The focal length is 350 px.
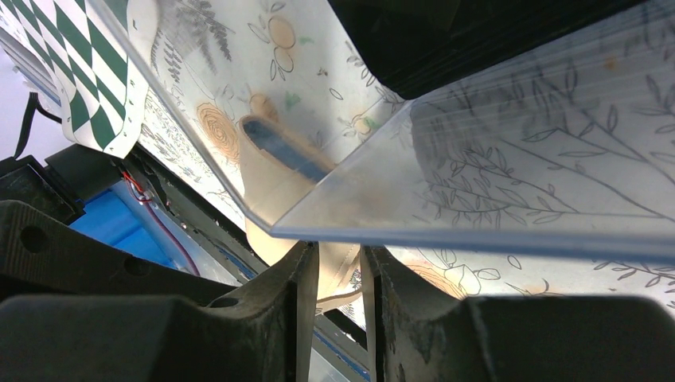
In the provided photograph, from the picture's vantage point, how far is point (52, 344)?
0.031 meters

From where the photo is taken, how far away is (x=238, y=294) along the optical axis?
8.2 centimetres

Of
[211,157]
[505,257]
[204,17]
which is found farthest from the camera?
[211,157]

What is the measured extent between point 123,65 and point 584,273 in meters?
0.281

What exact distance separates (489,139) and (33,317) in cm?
9.6

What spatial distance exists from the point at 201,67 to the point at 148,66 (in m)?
0.065

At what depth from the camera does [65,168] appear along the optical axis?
0.384m

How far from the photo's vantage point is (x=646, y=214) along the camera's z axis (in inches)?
3.12

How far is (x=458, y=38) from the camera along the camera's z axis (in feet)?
0.256

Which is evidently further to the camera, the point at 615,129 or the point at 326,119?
the point at 326,119

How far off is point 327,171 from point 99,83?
0.864 feet

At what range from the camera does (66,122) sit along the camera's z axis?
40.4cm

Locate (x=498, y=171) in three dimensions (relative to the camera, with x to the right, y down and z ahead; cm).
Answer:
(4.5, -0.7, 9.8)

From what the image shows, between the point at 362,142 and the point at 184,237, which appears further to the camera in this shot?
the point at 184,237

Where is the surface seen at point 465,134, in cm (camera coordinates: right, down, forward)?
(3.5, -1.7, 9.7)

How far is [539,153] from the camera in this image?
87 mm

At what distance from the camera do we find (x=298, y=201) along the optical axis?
0.163 m
